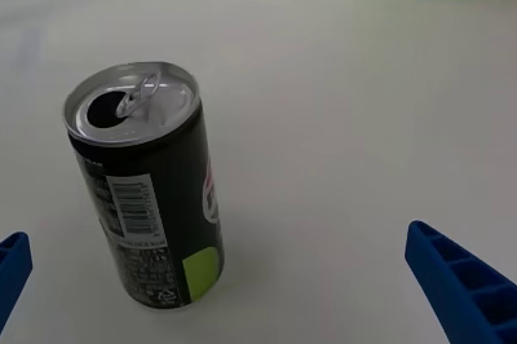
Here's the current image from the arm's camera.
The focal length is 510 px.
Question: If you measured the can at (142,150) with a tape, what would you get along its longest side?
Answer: 11.0 cm

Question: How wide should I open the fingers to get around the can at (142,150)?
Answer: 4.7 cm

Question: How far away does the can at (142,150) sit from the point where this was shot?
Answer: 17.4 cm

